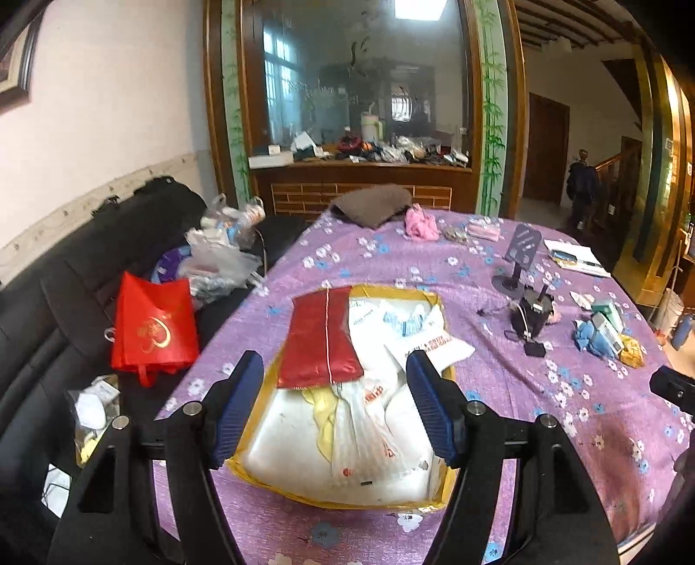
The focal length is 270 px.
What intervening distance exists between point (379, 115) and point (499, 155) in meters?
0.704

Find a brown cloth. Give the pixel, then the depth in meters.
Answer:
(369, 209), 0.667 meters

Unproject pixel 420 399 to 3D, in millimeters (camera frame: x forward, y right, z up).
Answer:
(90, 32, -42)

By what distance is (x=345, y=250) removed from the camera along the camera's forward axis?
0.572 meters

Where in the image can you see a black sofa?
(65, 296)

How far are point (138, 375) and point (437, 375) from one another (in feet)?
2.837

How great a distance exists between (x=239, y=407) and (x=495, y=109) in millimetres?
1627

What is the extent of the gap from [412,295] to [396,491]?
26.4 cm

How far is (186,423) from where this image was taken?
0.205ft

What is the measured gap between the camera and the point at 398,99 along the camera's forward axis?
1.156 m

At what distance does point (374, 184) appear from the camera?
125.0cm

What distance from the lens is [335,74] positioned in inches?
45.71

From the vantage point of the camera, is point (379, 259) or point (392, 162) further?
point (392, 162)

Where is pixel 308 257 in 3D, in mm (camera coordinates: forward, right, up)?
(520, -51, 56)

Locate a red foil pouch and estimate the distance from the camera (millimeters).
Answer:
(322, 343), 266 millimeters

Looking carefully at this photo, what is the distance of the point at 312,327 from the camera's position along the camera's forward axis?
291 millimetres

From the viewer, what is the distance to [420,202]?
4.120 ft

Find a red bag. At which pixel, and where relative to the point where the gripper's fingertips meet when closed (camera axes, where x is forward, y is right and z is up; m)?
[152, 326], offset (0.495, -0.511, -0.080)

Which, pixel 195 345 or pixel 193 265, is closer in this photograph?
pixel 195 345

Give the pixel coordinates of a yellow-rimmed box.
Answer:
(434, 300)

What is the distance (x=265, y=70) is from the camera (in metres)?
1.224

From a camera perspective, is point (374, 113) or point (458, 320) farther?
point (374, 113)

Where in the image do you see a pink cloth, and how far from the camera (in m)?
[419, 224], 0.618 m
